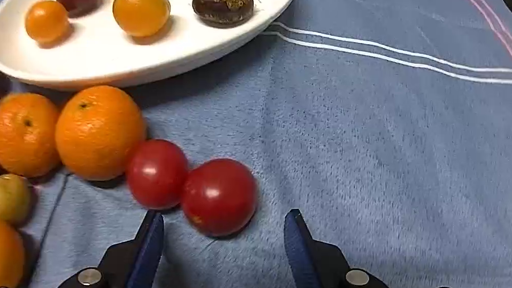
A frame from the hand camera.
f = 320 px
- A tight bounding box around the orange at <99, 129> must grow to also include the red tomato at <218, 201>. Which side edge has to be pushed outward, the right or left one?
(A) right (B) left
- A
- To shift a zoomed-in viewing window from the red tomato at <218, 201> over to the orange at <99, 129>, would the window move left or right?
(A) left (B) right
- A
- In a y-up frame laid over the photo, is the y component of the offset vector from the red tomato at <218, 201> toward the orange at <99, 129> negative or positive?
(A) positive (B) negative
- A
